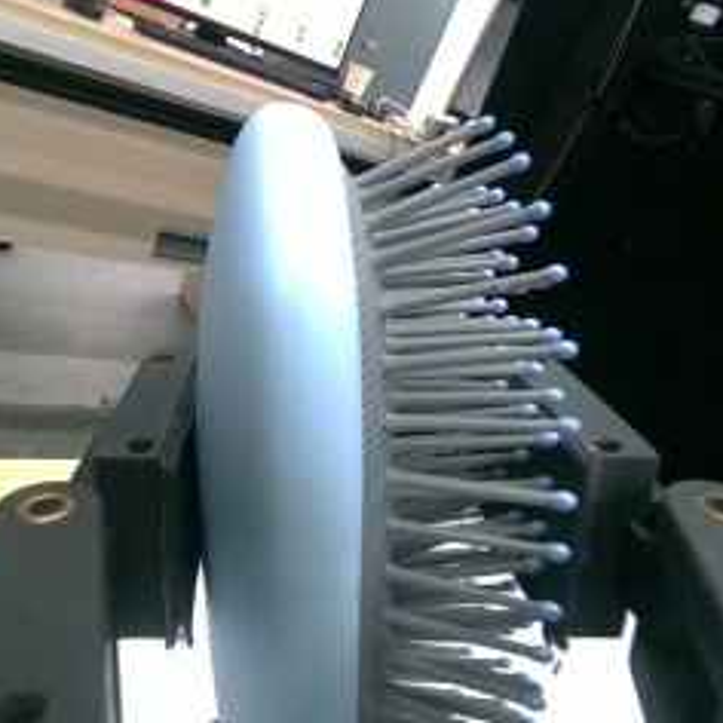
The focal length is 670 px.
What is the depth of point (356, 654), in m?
0.071
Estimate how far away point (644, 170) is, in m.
1.244
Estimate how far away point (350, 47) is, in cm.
161.6
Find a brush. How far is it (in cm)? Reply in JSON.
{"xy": [341, 614], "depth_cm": 7.1}
